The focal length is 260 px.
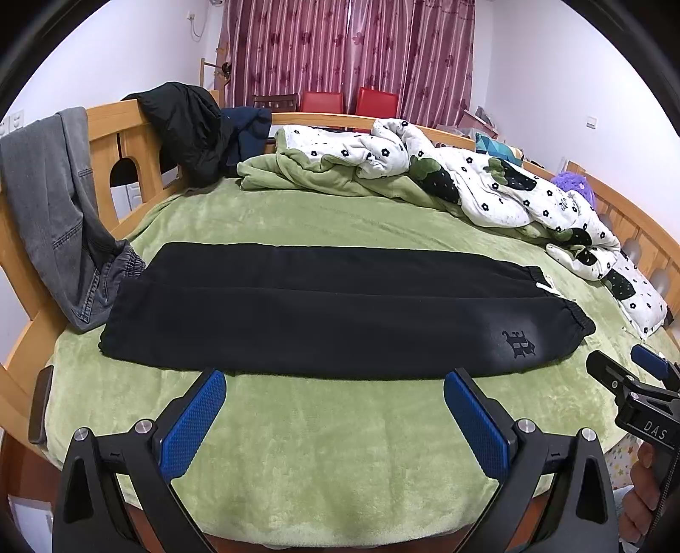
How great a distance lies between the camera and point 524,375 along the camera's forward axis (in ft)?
1.087

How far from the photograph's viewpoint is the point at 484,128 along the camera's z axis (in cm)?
164.2

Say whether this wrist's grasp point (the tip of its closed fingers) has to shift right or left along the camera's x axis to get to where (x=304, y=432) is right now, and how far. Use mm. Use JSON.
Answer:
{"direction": "left", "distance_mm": 35}

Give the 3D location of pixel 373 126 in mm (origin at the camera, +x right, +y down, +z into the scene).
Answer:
(129, -575, 751)

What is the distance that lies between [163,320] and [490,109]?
294.2 centimetres

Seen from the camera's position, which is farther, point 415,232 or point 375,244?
point 415,232

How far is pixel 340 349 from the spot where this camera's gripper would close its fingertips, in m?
0.210

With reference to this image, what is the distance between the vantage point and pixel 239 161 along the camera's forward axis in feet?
2.892

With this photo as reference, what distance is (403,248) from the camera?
1.915ft

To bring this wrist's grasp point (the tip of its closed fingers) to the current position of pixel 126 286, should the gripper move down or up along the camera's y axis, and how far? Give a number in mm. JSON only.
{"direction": "up", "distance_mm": 50}

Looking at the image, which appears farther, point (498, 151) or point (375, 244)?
point (498, 151)

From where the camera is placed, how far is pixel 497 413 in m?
0.073

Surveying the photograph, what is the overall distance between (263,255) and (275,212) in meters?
0.225

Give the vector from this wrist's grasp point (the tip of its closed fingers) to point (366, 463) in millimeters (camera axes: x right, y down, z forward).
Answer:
(33, 144, 106)

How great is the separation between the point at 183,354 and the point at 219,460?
156mm

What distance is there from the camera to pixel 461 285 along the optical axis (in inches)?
19.24

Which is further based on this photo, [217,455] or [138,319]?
[138,319]

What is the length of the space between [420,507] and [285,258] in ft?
1.532

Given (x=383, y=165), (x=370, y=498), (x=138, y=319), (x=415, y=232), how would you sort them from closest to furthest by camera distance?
1. (x=370, y=498)
2. (x=138, y=319)
3. (x=415, y=232)
4. (x=383, y=165)

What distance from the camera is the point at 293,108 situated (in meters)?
1.836

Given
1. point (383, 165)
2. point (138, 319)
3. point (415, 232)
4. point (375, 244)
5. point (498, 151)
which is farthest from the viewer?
point (498, 151)

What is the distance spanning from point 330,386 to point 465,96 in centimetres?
285.7

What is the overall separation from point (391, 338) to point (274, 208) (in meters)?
0.530

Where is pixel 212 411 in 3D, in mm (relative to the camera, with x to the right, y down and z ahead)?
(-52, 49, 94)

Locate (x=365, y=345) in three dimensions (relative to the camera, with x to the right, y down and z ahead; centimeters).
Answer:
(3.9, 6.6, 34.1)

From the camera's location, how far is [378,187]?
0.802 meters

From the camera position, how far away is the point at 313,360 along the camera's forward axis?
0.326 metres
